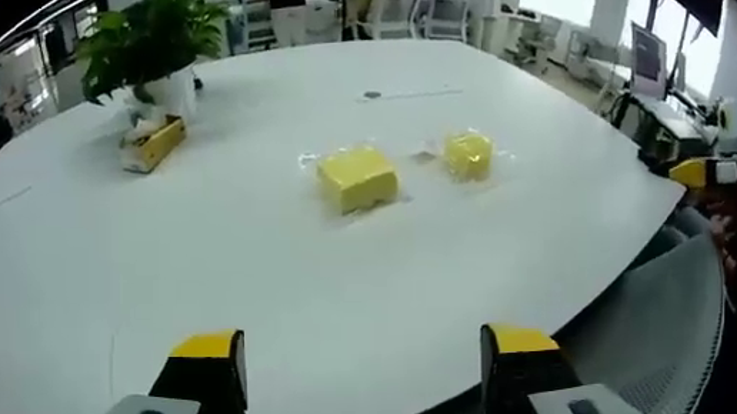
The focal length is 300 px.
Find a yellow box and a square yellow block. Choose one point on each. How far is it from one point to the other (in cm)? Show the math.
Yellow box: at (140, 156), depth ≈ 42.5 cm
Square yellow block: at (356, 176), depth ≈ 38.8 cm
Gap across the image ≈ 38.7 cm
Depth gap = 42.5 − 38.8 = 3.7 cm
Straight-line distance = √(gap across the image² + depth gap²) = √(38.7² + 3.7²) = 38.9 cm
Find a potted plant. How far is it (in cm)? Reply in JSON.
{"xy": [140, 47], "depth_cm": 40.4}
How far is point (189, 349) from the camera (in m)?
0.083
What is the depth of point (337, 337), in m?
0.265
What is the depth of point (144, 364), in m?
0.211
